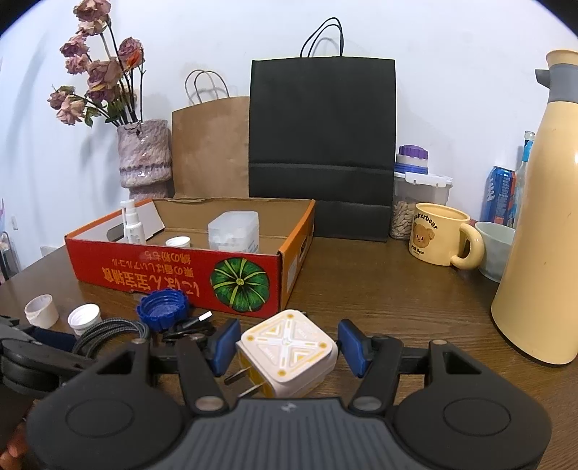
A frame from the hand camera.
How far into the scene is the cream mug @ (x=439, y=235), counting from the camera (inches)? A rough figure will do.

14

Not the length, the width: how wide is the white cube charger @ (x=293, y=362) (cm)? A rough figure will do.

4

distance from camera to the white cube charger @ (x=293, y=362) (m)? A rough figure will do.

0.12

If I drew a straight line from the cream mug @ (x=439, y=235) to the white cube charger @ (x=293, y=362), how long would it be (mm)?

336

